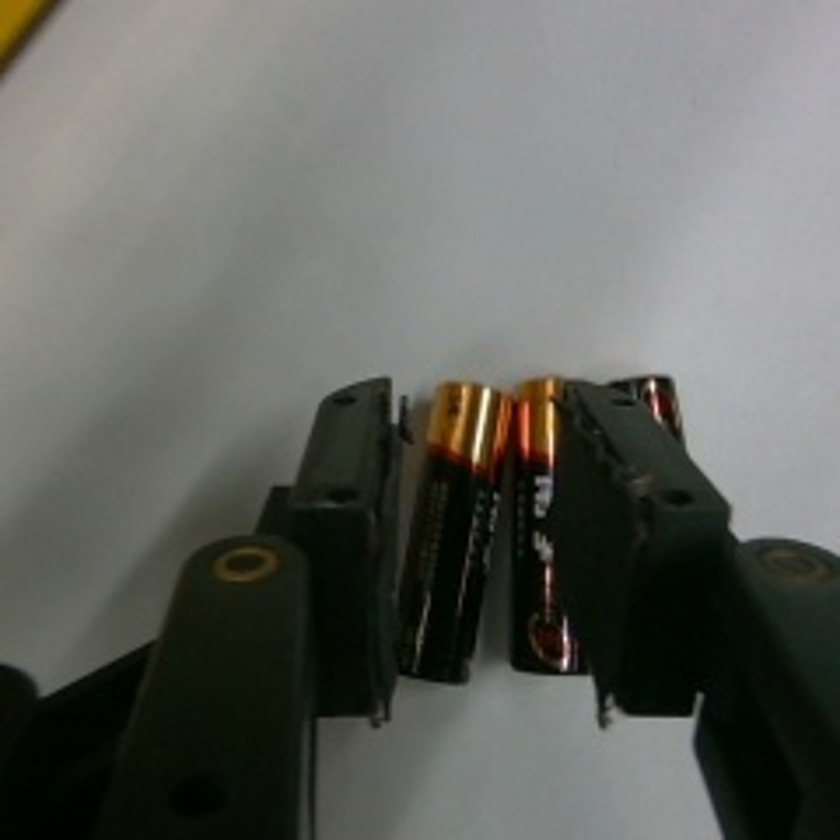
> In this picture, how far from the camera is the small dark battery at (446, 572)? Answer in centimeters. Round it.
~12 cm
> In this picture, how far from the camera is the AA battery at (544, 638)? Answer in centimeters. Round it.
~13 cm
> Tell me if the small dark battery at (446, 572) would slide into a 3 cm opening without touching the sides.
Yes
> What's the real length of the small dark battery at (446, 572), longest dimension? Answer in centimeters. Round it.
~5 cm
